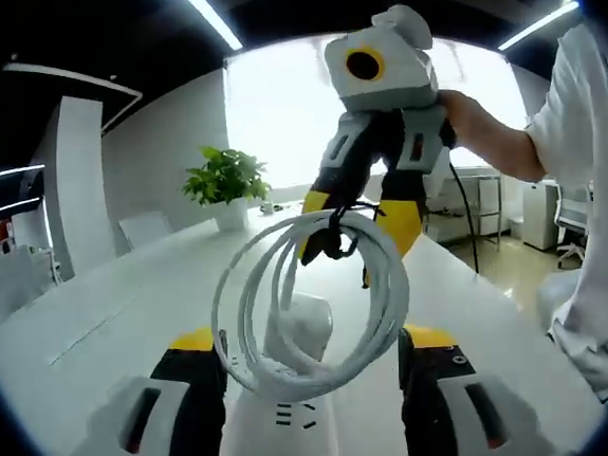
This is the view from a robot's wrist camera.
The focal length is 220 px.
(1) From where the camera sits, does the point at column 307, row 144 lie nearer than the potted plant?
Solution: no
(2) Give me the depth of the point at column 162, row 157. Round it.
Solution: 233 centimetres
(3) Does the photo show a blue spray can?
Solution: no
